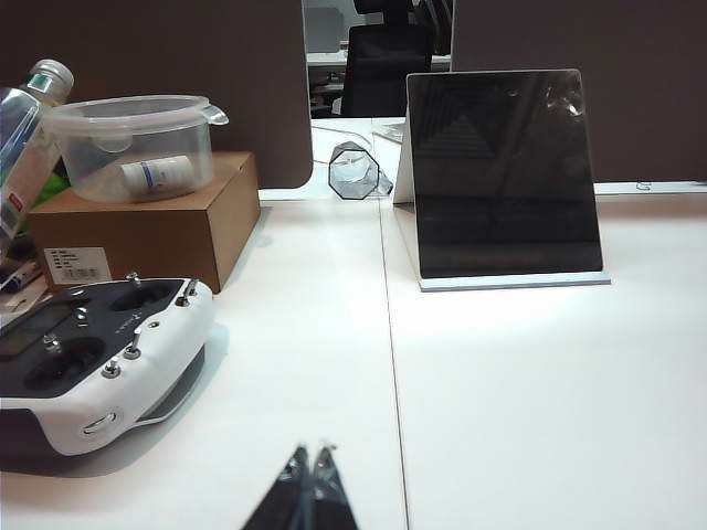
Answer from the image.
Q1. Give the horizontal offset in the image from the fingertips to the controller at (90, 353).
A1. Left: 168 millimeters.

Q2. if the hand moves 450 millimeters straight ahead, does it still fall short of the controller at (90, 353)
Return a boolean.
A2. False

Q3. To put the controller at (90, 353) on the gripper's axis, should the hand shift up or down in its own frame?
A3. Down.

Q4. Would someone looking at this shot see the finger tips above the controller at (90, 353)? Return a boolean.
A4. False.

